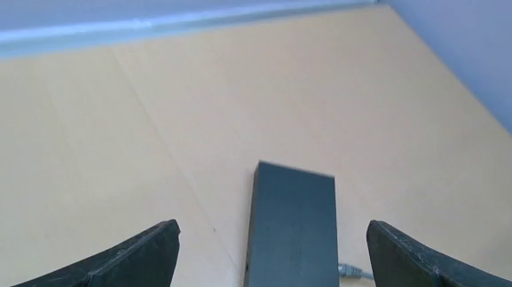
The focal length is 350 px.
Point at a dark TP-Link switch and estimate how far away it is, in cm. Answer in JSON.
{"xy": [290, 267], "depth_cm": 36.4}
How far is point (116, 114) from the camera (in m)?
0.421
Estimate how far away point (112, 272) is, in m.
0.093
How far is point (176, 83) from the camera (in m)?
0.474
